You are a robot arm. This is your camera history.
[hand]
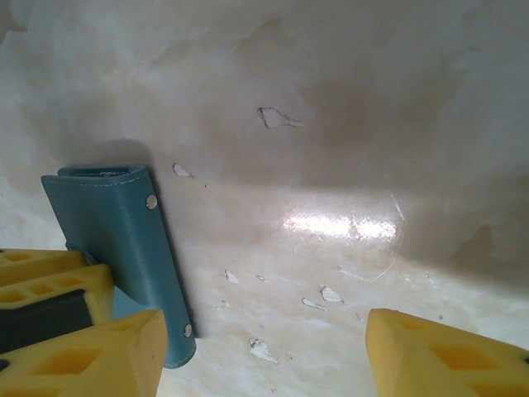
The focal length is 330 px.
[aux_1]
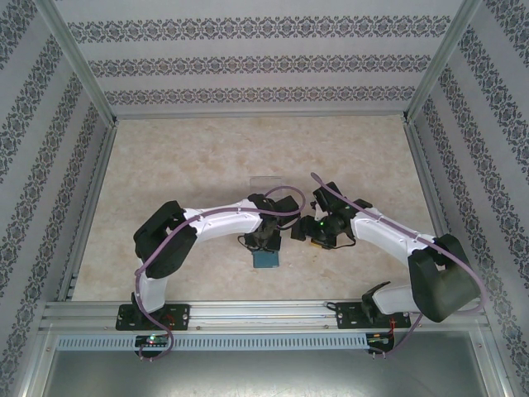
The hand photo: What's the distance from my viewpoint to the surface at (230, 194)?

13.5 centimetres

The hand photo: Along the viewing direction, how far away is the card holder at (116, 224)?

14.3 centimetres

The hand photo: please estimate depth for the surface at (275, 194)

12.5 centimetres

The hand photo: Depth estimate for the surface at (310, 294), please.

13.5 centimetres

